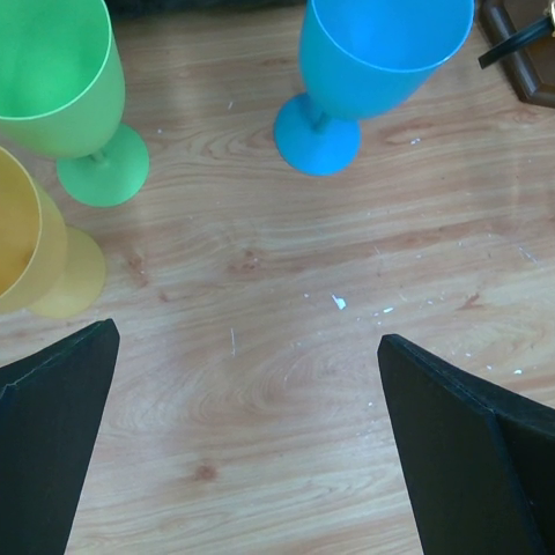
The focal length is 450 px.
(1) Suppose the green cup near (x=31, y=64) leans over sideways onto the blue goblet near (x=340, y=60). Which side of the green cup near (x=31, y=64) should be propped, right or left, camera's view?
Solution: right
(2) Which side should I shove the green cup near (x=31, y=64) from, left or right, so it slides out of the frame across the closer side edge?
Solution: right
